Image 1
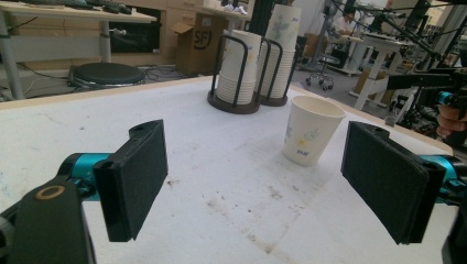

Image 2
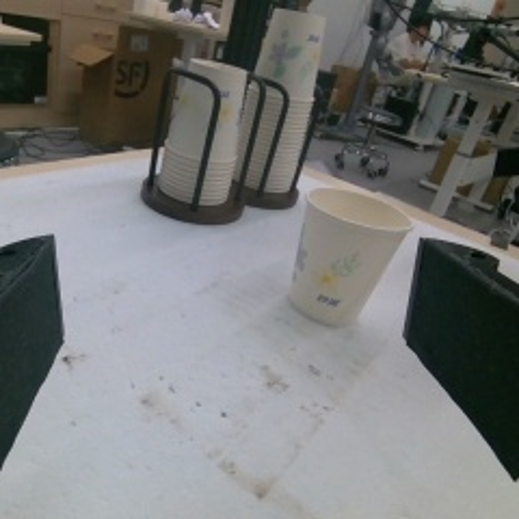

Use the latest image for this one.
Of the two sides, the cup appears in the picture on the right.
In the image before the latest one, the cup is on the right.
